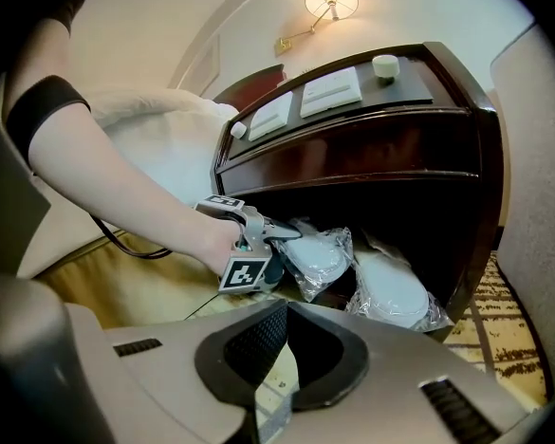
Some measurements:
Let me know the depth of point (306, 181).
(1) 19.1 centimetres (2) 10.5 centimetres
(1)
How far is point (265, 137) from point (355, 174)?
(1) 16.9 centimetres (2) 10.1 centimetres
(1)
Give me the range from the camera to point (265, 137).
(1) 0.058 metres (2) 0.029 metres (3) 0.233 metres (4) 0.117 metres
(3)
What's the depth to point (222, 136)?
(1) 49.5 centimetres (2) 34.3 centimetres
(2)
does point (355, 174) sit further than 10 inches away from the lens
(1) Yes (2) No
(2)
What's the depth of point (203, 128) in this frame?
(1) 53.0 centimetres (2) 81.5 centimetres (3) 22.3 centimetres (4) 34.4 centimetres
(4)
